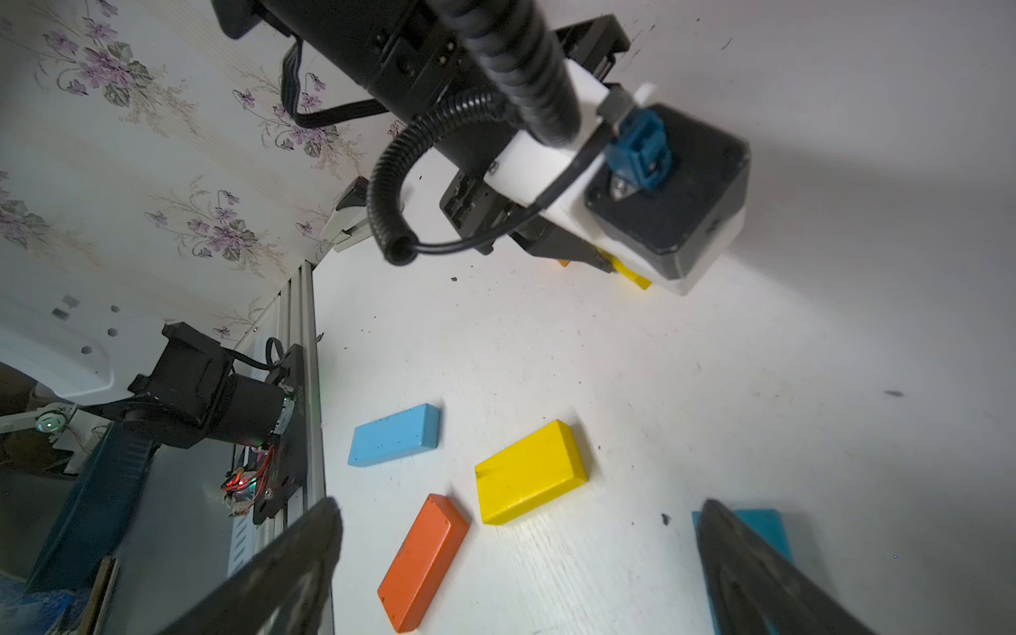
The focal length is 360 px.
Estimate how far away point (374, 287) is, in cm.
42.3
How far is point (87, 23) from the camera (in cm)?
40.9
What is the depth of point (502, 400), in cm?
23.8
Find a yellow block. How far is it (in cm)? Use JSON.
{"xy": [531, 472], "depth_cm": 19.0}
